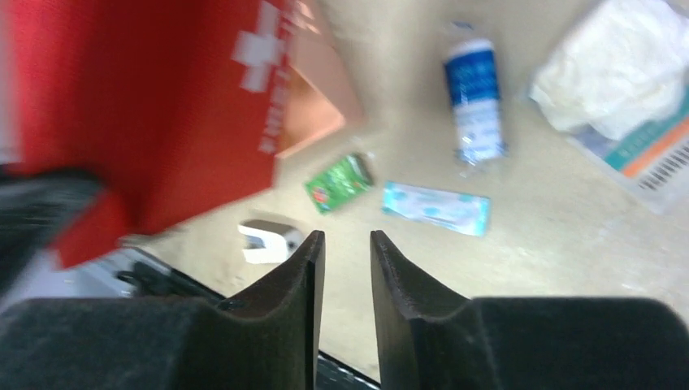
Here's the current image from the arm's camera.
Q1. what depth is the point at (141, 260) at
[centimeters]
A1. Somewhere near 51.1 centimeters.

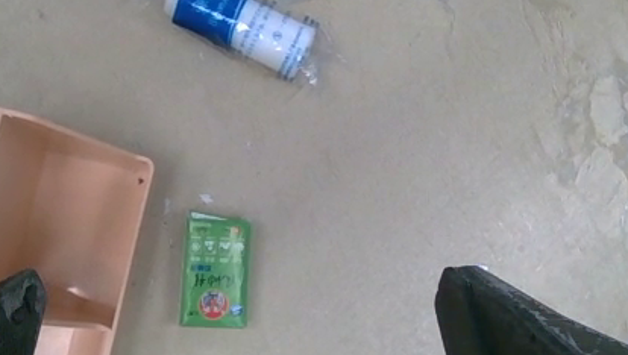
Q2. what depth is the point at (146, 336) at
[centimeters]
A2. Somewhere near 34.4 centimeters.

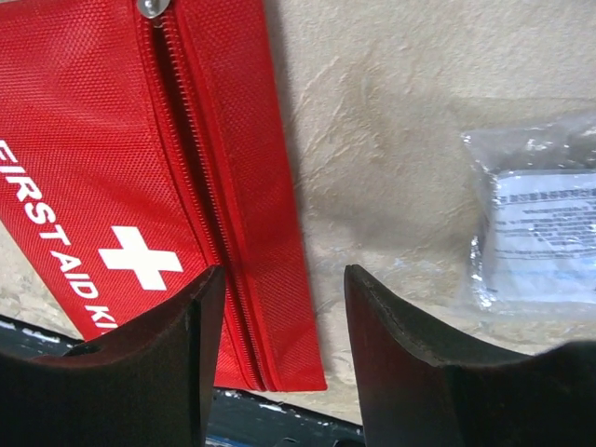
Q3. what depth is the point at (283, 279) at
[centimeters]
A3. Somewhere near 16.5 centimeters.

